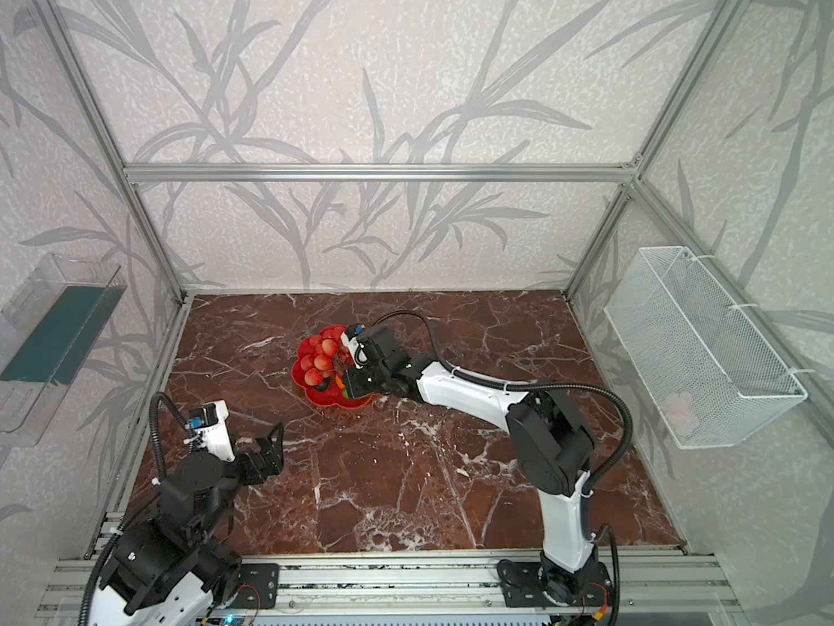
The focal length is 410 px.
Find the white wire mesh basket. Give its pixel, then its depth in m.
(691, 371), 0.813 m
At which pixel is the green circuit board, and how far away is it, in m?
(230, 621), 0.720 m
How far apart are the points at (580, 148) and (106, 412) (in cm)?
124.0
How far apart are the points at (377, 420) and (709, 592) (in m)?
0.691
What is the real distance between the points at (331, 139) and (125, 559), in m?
0.851
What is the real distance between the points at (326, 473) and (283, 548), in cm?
16.4
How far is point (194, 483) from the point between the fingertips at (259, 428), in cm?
22.4
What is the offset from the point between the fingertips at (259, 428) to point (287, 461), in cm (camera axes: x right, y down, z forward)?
1.6, 12.0, 19.6
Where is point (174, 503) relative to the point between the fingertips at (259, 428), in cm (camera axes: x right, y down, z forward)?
-4.9, 3.6, -22.3
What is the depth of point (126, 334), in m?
1.017
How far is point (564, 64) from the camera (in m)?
0.817
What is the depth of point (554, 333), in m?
1.148
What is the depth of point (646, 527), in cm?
82.6
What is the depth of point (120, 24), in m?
0.753
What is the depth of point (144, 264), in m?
1.101
